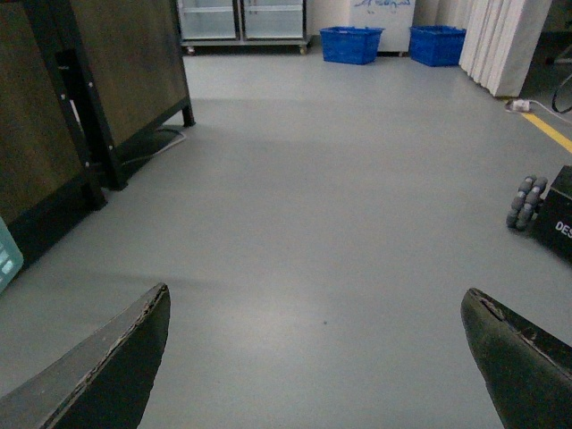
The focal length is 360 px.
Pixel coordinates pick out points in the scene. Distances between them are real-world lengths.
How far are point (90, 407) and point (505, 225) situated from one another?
116.0cm

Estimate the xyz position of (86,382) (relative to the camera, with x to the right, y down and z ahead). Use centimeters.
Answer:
(-3.6, 3.0, 6.4)

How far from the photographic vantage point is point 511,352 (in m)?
0.08

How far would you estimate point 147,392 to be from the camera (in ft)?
0.28

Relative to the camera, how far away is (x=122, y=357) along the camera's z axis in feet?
0.24

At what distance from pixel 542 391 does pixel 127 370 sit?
0.285ft

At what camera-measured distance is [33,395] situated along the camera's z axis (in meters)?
0.06

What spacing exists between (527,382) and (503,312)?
1.6 centimetres

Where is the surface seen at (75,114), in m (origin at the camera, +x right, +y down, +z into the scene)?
(-0.632, -0.311, 1.056)

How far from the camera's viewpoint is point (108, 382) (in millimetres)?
70

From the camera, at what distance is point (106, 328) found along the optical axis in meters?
0.08

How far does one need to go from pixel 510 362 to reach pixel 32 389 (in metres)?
0.10

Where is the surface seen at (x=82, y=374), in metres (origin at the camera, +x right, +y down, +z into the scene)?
(-0.038, 0.029, 0.065)

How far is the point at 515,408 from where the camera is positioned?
0.08 meters

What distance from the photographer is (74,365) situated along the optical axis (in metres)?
0.07

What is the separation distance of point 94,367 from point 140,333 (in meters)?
0.01

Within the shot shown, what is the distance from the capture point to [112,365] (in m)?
0.07
